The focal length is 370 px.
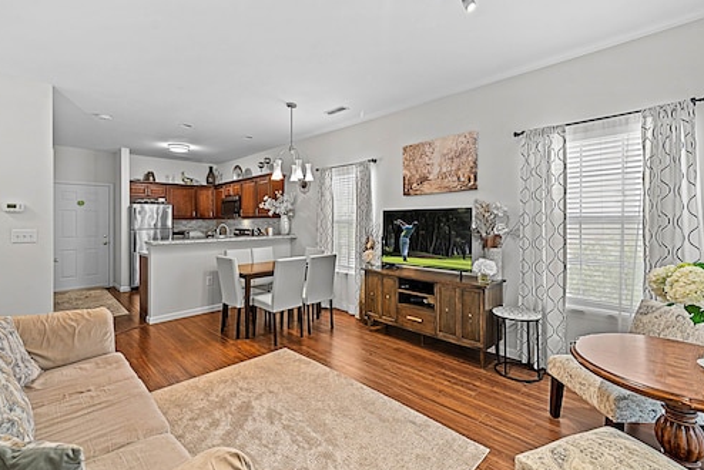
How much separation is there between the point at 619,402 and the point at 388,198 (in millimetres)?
3205

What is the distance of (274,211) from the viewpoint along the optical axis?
20.6 feet

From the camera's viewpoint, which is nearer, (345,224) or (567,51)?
(567,51)

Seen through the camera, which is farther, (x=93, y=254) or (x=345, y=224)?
(x=93, y=254)

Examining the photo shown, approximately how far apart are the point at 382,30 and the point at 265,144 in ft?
13.3

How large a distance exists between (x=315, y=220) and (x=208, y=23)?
11.6ft

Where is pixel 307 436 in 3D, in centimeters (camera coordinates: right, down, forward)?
(-28, 124, 226)

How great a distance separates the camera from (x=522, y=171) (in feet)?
11.2

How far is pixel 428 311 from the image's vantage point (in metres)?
3.83

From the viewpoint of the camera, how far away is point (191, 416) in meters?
2.46

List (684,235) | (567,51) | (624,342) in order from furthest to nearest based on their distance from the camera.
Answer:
(567,51)
(684,235)
(624,342)

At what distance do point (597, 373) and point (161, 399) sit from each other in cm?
276

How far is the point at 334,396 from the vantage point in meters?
2.79

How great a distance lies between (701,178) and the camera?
2598 millimetres

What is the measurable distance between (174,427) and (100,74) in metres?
3.25

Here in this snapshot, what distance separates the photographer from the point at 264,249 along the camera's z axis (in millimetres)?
5656

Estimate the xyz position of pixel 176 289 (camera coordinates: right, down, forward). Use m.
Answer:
(-2.39, 0.74, 4.97)

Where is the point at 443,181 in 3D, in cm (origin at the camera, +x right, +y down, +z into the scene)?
(99, -58, 410)

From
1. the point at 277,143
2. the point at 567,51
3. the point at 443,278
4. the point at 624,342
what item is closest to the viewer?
the point at 624,342

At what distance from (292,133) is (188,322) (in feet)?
10.2

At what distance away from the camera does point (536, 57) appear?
3238 millimetres

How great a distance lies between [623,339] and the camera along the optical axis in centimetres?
207
